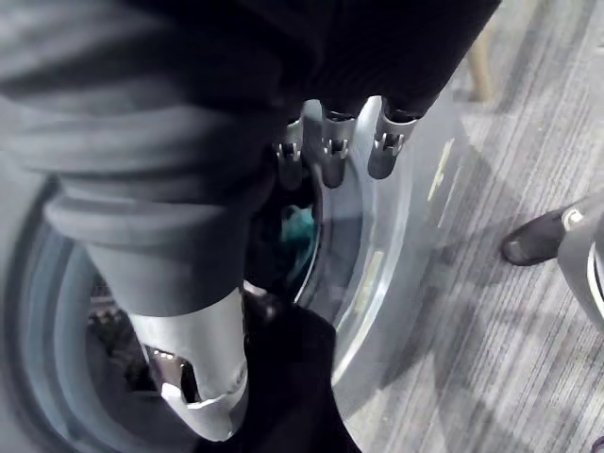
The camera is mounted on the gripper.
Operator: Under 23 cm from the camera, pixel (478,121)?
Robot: no
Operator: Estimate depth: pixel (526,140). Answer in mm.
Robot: 507 mm
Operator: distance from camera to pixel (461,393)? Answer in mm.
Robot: 541 mm
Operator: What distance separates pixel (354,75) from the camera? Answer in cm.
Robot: 7.4 cm
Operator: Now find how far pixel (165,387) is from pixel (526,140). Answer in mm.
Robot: 658 mm
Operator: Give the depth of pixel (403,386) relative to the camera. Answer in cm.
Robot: 59.9 cm
